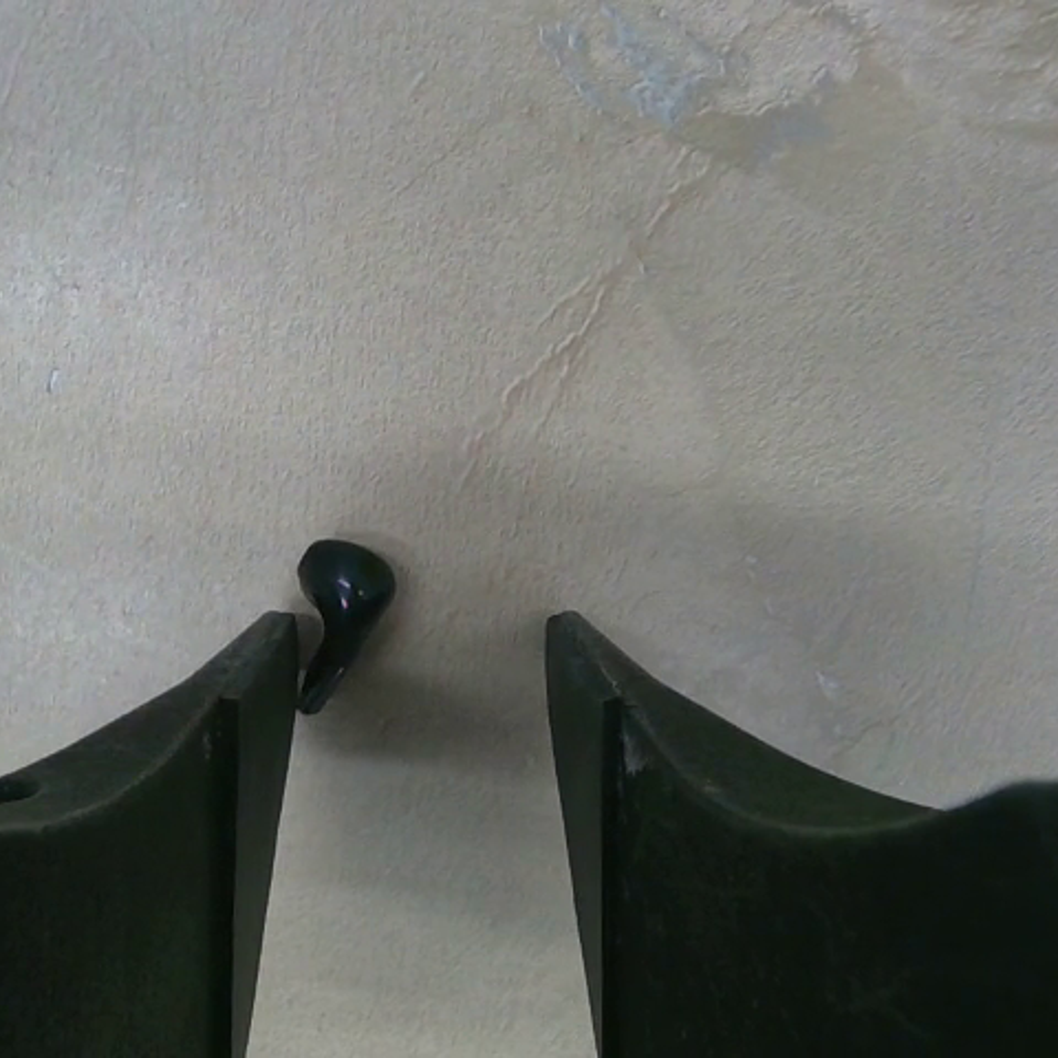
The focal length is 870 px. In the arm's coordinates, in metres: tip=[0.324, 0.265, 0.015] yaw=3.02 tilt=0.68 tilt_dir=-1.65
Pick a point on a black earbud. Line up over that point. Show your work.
Black earbud: pixel (349, 583)
Where the gripper would land: (423, 626)
Offset right in the image ≈ -0.012 m
Offset up in the image ≈ 0.010 m
Image right, in the arm's axes = (cos(yaw), sin(yaw)) = (cos(3.02), sin(3.02)) = (-0.993, 0.121)
Image up, in the arm's axes = (-sin(yaw), cos(yaw)) = (-0.121, -0.993)
Move = offset right × image right + offset up × image up = -0.012 × (-0.993, 0.121) + 0.010 × (-0.121, -0.993) = (0.011, -0.011) m
Target = tip + move = (0.324, 0.265) + (0.011, -0.011) = (0.335, 0.254) m
Length of the move = √(0.011² + (-0.011)²) = 0.016 m
Lined up before the move (within 0.02 m)? 0.016 < 0.02, so yes
